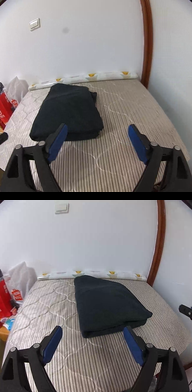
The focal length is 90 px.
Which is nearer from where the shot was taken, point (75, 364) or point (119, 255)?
point (75, 364)

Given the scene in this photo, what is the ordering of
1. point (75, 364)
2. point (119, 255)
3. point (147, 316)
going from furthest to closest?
point (119, 255) > point (147, 316) > point (75, 364)

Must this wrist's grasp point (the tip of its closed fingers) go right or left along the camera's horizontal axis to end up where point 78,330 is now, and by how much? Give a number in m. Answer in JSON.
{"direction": "left", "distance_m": 0.054}

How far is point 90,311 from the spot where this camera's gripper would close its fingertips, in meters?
0.16

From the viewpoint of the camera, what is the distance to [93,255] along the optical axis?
59.2 cm

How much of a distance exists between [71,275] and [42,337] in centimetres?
44.4

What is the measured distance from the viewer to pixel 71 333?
277 millimetres

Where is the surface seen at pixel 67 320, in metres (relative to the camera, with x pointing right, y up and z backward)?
(-0.107, -0.092, -0.316)

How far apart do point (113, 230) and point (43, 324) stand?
69.7 cm

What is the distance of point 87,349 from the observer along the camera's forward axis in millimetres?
236

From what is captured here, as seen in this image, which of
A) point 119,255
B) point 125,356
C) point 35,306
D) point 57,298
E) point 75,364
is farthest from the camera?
point 119,255

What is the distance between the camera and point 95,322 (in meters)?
0.26

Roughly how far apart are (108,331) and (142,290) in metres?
0.44

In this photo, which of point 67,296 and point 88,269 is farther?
point 88,269

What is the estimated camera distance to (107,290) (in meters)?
0.38

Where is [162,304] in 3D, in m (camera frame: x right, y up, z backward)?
(0.429, -0.045, -0.472)

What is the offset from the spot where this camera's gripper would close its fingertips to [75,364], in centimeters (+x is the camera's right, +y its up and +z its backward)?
(-5.1, -14.1, -6.2)

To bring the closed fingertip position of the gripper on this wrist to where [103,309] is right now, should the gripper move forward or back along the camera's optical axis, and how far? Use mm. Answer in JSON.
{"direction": "forward", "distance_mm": 166}

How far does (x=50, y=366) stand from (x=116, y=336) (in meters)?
0.23

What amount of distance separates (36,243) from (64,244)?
0.20 metres

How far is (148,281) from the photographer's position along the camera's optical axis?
75.1 centimetres

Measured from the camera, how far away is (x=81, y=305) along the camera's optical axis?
31.1 centimetres

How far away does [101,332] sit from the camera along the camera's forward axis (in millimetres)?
270

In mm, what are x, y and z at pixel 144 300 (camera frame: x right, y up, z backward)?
(281, -25, -474)

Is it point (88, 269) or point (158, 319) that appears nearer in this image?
point (158, 319)

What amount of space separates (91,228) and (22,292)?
0.64 m

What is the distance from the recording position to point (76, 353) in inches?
8.62
